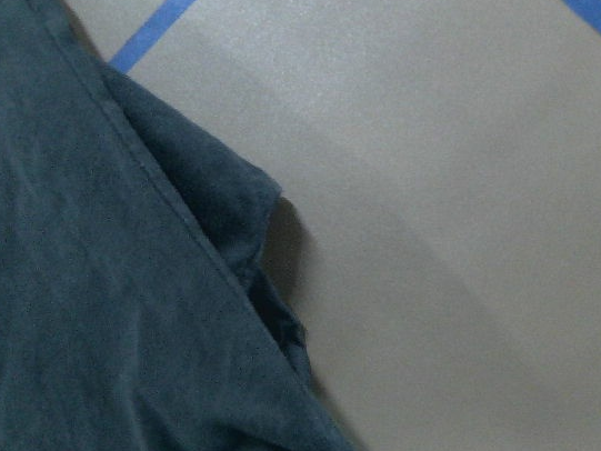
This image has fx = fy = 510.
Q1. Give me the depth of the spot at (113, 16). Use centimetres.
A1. Roughly 22.2 cm from the viewpoint.

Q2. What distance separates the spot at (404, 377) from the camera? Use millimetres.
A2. Somewhere near 187 mm.

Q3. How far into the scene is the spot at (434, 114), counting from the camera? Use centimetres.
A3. Roughly 19.2 cm.

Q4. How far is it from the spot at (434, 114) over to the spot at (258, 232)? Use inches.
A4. Looks like 3.1 in.

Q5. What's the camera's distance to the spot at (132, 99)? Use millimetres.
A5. Approximately 199 mm.

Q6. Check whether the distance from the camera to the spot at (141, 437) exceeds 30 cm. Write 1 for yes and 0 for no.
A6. 0

